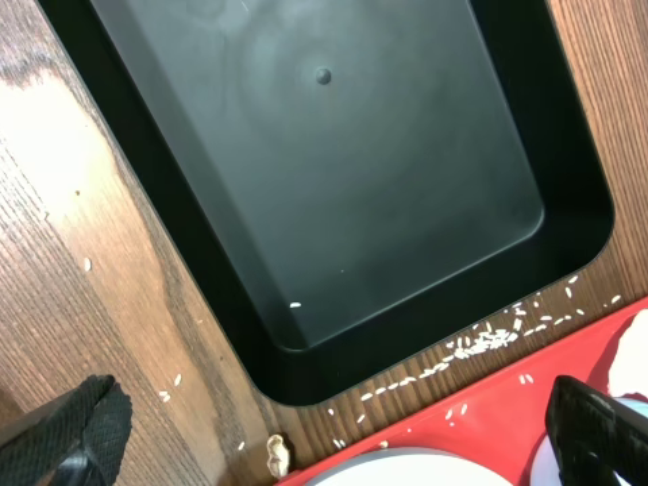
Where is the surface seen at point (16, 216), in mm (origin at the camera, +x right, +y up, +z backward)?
(-148, 13, -214)

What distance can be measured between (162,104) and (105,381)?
156mm

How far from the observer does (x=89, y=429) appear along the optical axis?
83 millimetres

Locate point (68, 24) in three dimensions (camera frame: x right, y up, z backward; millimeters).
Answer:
(-105, 89, -181)

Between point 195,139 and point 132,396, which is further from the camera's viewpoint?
point 132,396

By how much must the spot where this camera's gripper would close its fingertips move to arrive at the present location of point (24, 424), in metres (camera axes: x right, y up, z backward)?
(-0.050, 0.005, 0.024)

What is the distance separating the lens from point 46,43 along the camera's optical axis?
0.20 metres

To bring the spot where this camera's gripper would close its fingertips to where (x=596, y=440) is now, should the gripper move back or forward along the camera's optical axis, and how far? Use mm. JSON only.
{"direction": "back", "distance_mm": 19}

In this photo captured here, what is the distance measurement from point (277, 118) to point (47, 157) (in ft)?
0.36

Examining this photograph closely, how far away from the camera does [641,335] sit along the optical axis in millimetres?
250

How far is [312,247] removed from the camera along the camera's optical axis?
229 millimetres

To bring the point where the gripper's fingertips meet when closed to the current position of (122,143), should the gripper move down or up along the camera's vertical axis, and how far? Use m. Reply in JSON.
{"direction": "up", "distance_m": 0.075}

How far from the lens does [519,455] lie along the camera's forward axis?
10.31 inches

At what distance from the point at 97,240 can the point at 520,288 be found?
210mm

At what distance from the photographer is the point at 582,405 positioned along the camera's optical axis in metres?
0.08

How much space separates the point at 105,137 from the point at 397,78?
0.475 ft

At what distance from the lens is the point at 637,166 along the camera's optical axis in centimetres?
24.3

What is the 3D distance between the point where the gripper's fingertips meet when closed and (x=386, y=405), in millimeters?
170

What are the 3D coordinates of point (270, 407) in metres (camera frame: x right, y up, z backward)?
(-0.029, -0.091, -0.244)

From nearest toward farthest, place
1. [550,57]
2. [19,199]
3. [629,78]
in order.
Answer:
[550,57]
[19,199]
[629,78]

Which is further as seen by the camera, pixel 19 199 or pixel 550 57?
pixel 19 199

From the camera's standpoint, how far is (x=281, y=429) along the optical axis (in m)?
0.25

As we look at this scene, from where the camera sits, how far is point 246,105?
0.21 meters

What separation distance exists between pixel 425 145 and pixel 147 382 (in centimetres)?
19.2

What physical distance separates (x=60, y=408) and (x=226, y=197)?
0.500 ft

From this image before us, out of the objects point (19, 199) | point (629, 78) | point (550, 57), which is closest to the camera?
point (550, 57)

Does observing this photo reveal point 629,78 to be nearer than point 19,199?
No
